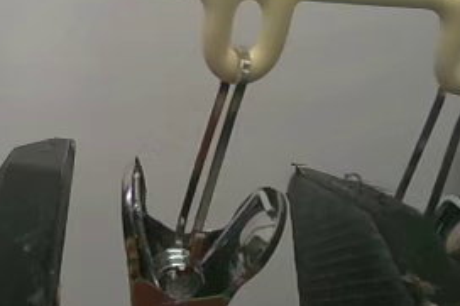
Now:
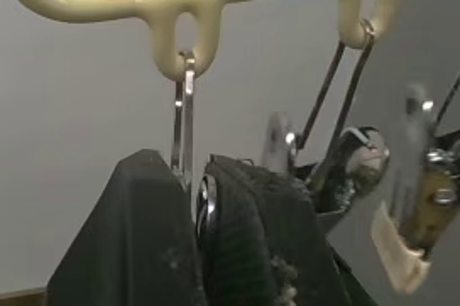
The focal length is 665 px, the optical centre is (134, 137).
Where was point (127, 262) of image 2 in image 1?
on the gripper
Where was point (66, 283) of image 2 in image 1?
on the gripper
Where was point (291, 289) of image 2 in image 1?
on the gripper
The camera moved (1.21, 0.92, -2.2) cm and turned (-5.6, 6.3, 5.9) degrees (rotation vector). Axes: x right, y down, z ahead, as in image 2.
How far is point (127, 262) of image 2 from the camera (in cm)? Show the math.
Same point in image 1: it moves with the camera, so can't triangulate
Estimated depth ~ 6.8 cm
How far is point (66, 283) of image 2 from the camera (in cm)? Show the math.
Same point in image 1: it moves with the camera, so can't triangulate
Estimated depth ~ 7.4 cm
